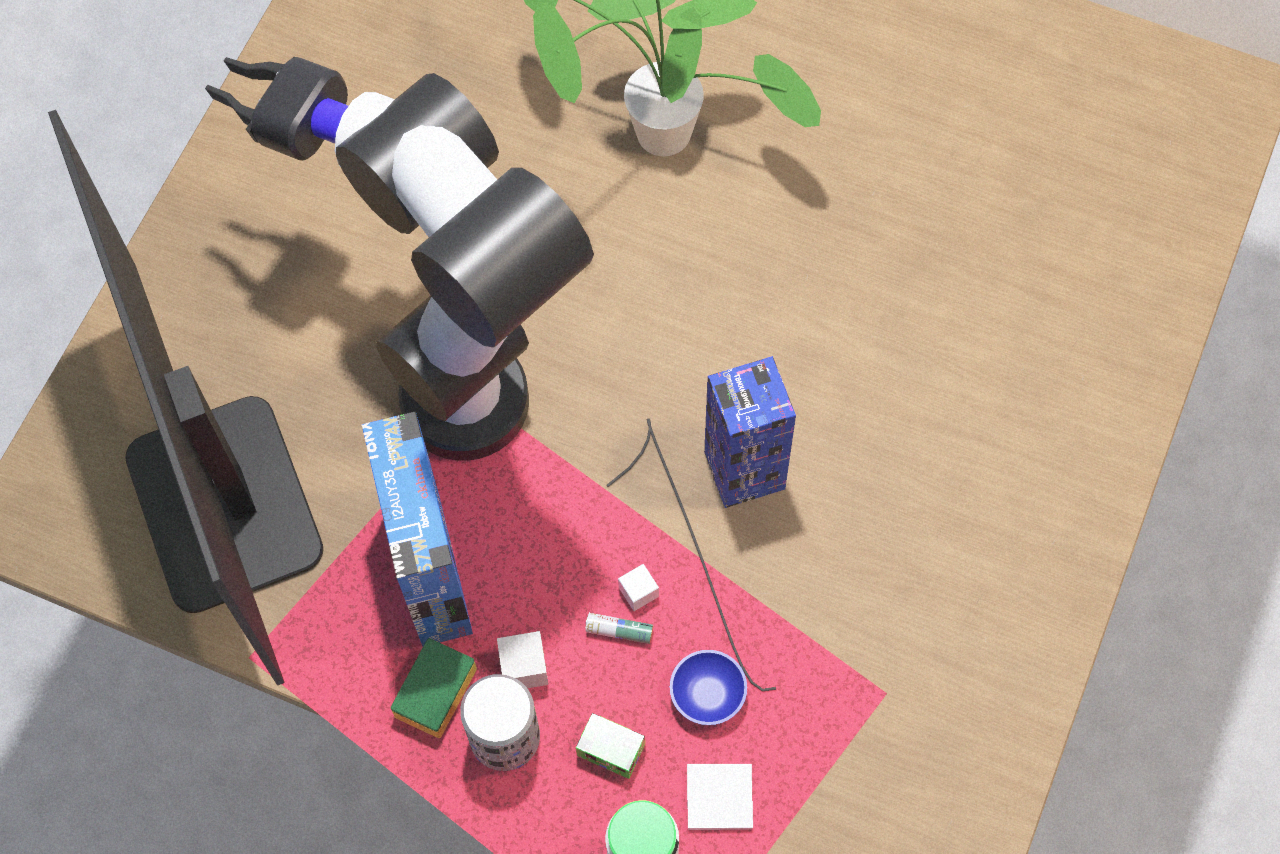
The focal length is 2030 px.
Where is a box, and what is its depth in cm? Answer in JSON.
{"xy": [416, 528], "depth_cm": 197.6}
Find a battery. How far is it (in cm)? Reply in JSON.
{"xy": [619, 628], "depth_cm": 214.8}
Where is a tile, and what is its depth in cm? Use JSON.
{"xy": [719, 797], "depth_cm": 208.6}
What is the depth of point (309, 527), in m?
2.209
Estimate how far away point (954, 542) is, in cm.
220.4
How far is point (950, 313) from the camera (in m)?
2.313
